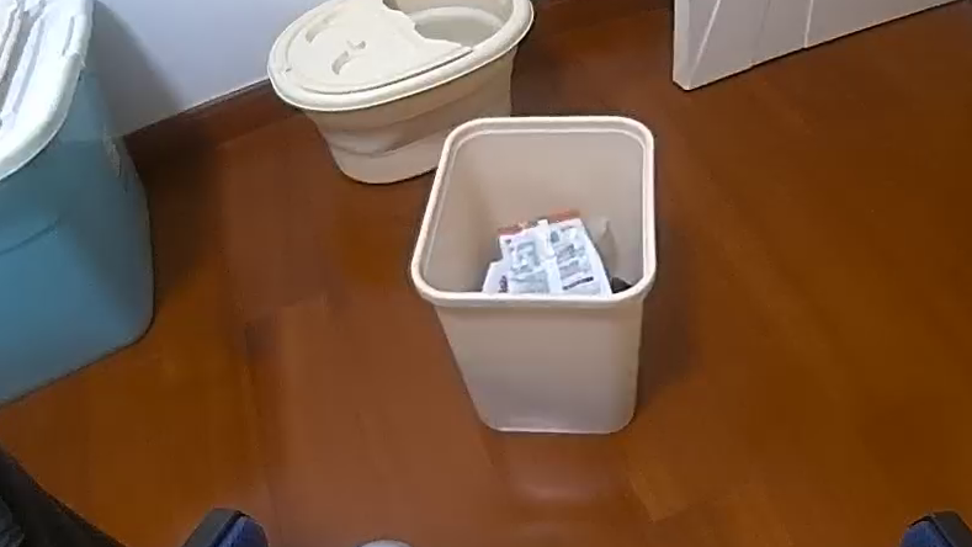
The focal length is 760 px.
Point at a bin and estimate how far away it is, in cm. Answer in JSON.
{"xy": [543, 362], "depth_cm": 68.1}
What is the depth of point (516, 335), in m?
0.650
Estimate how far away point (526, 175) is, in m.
0.775
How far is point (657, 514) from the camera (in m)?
0.735
